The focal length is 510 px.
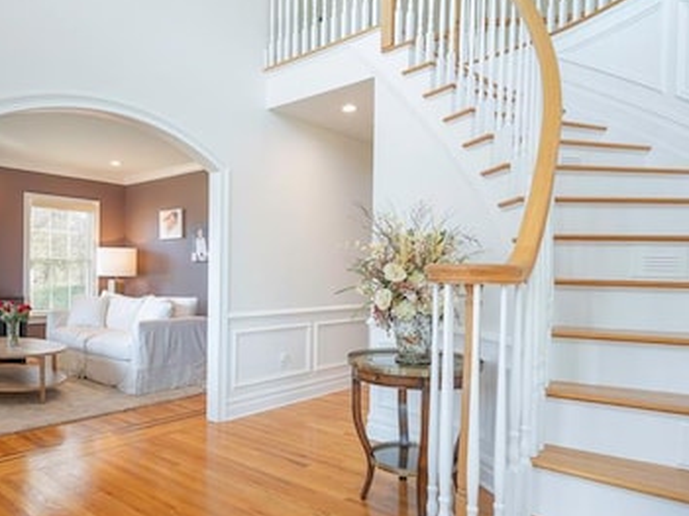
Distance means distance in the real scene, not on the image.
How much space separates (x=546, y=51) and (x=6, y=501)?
3.11 meters

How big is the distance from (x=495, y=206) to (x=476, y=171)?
0.93 ft

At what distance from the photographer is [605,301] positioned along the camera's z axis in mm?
2279

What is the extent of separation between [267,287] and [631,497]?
10.0 feet

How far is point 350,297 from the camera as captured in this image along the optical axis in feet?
16.7

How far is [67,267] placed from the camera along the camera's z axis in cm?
702

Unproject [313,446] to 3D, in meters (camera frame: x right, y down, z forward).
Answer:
(-0.23, 1.23, 3.27)

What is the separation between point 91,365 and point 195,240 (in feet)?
7.43

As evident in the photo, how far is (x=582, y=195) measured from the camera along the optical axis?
2832 millimetres

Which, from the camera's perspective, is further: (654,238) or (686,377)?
(654,238)

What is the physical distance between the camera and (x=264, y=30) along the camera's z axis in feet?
14.0

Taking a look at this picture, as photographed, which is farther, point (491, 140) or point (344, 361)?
point (344, 361)

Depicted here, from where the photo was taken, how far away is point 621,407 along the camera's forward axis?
1.71m

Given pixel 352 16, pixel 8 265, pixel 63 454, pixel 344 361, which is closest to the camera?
pixel 63 454

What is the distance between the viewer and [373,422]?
3410 mm

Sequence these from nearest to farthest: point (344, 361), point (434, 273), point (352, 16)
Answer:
point (434, 273), point (352, 16), point (344, 361)

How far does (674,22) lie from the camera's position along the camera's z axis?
3.25m

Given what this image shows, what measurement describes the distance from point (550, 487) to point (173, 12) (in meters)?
3.62

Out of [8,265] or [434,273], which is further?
[8,265]

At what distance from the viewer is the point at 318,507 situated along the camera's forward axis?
95.3 inches

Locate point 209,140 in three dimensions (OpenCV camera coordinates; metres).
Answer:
(-1.03, -0.87, 3.74)

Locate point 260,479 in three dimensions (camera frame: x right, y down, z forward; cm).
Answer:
(-48, 121, 270)

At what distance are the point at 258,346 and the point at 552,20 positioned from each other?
3.22 metres
